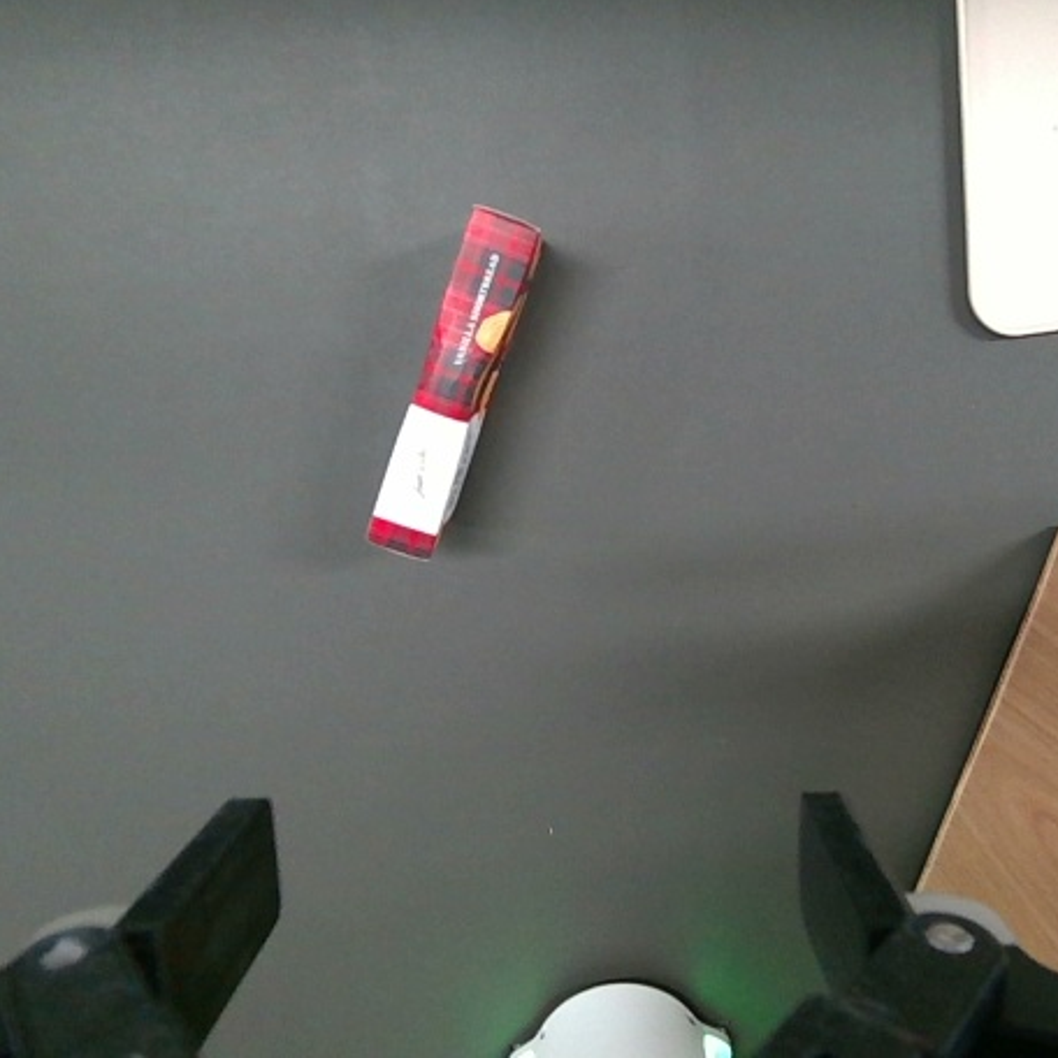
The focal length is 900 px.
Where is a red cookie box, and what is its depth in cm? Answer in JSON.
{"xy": [458, 383], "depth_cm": 53.1}
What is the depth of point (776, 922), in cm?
74.2
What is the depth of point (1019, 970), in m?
0.10
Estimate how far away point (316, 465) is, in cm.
64.3
